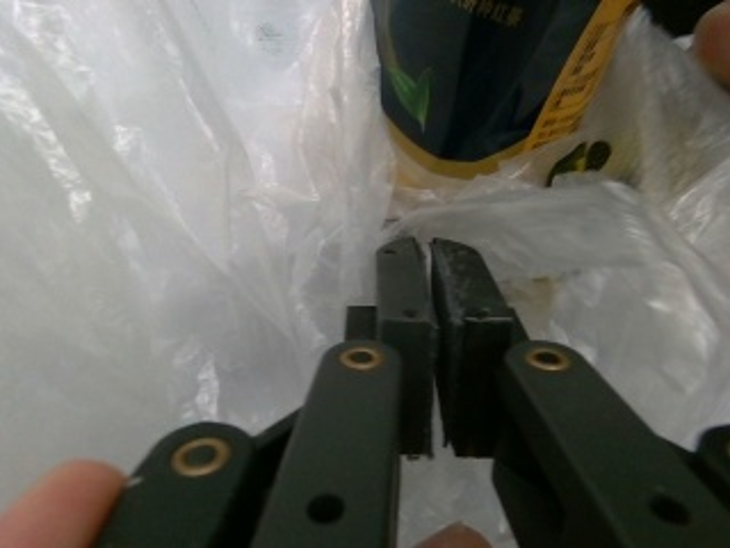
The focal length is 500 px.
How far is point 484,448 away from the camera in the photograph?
82mm

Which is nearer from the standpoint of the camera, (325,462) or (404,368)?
(325,462)

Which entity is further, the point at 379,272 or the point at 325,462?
the point at 379,272

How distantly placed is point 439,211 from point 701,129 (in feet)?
0.267

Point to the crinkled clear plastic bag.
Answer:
(119, 206)

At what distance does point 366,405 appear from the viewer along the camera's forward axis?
6.4 centimetres

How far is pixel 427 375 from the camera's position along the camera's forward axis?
0.261ft

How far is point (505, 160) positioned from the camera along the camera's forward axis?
0.121 metres

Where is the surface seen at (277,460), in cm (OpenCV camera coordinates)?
(-1.2, 2.6, 6.9)

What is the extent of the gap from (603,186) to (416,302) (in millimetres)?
73

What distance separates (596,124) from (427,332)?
0.102m

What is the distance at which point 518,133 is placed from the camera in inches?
4.94

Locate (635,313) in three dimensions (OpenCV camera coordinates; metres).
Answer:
(0.065, 0.010, 0.117)

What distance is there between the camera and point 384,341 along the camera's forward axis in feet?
0.261

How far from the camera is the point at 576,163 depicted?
14.4 centimetres

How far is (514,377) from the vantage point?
2.73 inches

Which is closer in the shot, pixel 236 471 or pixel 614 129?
pixel 236 471
